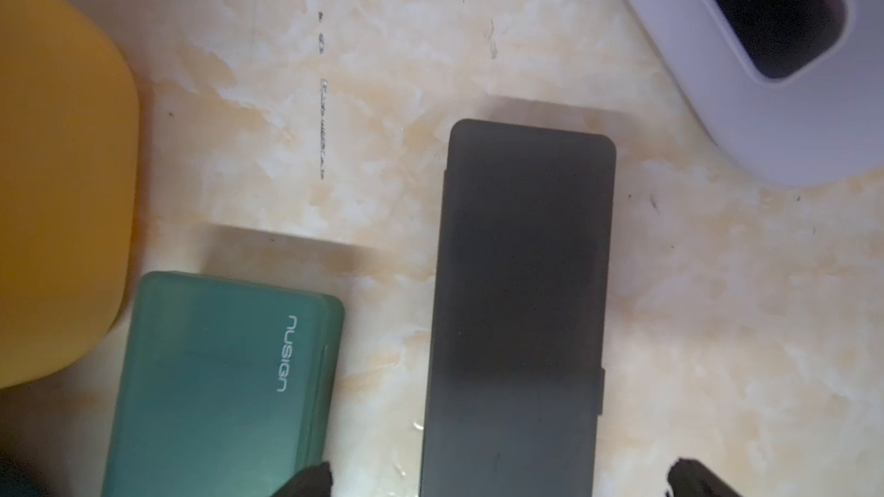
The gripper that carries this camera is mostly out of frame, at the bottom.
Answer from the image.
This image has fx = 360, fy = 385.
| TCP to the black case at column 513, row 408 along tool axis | 4.7 cm. |
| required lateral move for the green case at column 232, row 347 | Left. |
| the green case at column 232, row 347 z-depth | 13.8 cm. |
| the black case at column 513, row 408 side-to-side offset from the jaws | 0.6 cm to the right. |
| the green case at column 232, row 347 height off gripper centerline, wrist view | 0.7 cm up. |
